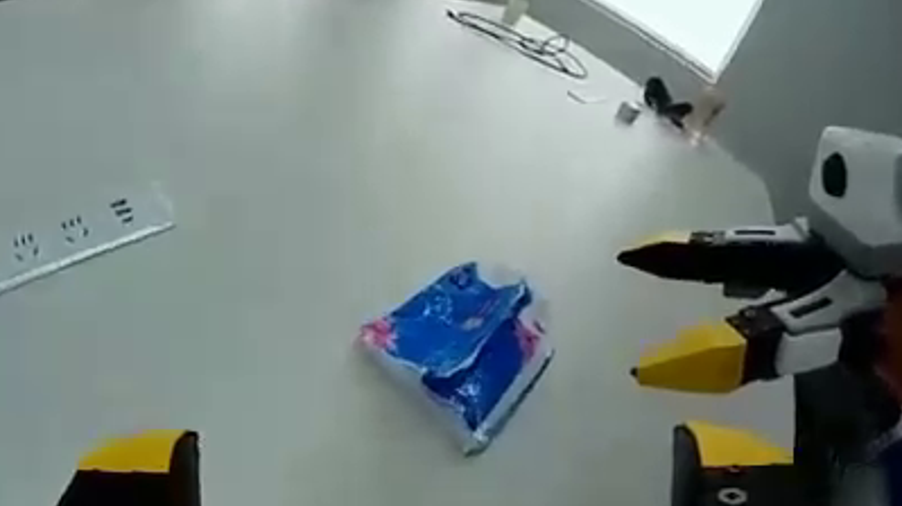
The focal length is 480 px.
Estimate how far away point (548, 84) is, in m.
1.00
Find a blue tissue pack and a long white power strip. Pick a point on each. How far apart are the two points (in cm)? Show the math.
Blue tissue pack: pixel (471, 344), depth ~ 30.9 cm
Long white power strip: pixel (114, 220), depth ~ 29.2 cm
Offset across the image ~ 27.3 cm
Depth offset = 30.9 - 29.2 = 1.7 cm
Distance = sqrt(offset across the image**2 + depth offset**2) = sqrt(27.3**2 + 1.7**2) = 27.4 cm
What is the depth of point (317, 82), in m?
0.57
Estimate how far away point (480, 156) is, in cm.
58.6
